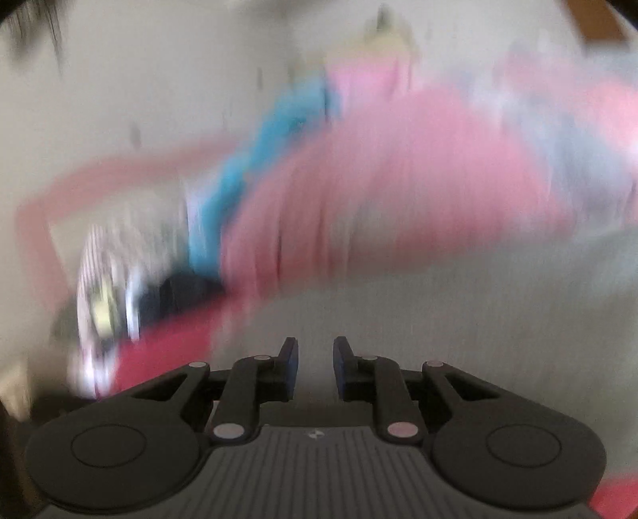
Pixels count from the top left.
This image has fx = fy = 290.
<question>Answer this for the image: point column 233, row 90 closer to the camera than point column 366, row 317?</question>
<answer>no</answer>
<question>Answer this for the image: point column 376, row 78 closer to the camera than point column 401, row 198?</question>
<answer>no</answer>
<question>Answer this for the image: point column 460, row 57 closer to the camera than point column 527, row 104?</question>
<answer>no</answer>
<question>Where along the depth axis is point column 284, row 216, counting from the camera, in mm? Reply in plain English.</question>
<answer>Around 403 mm.</answer>
<question>What is the direct line distance between point column 284, row 216 and point column 401, row 198, in mm? Reply in plain English.</question>
<answer>Estimated: 159 mm.</answer>
<question>Using depth, how far is point column 376, row 78 from point column 233, row 90, in mm? Reply in plain English.</question>
<answer>About 1552 mm, straight-line.</answer>
<question>Taking depth into account, what's the distance between point column 460, row 57 and point column 527, row 104, in mm? Reply in plain English.</question>
<answer>Somewhere around 2149 mm.</answer>
